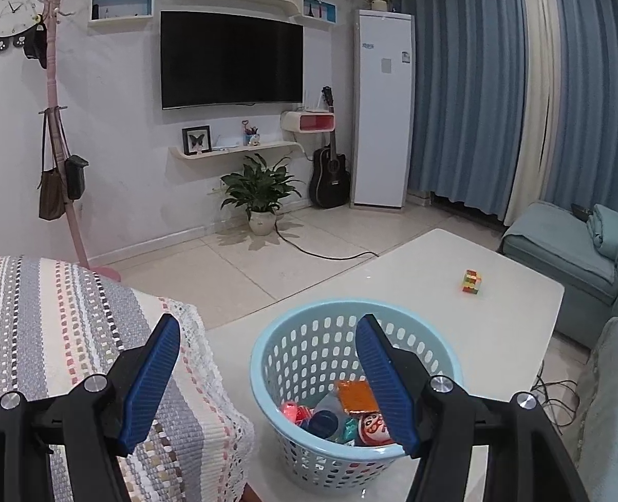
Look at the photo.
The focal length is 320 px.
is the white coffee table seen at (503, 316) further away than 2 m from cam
No
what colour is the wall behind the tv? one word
White
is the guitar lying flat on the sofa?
No, the guitar is standing upright on the floor next to the tall white cabinet-like unit.
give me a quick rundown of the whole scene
It's a living room with a wall-mounted TV, a potted plant, a guitar and long curtains at the back. Up front, two gripper fingers are over a plastic basket with assorted packaging in it, beside a pale table with a small colourful block-like item on top. A patterned cloth with a lacy edge is on the left and part of a sofa is on the right.
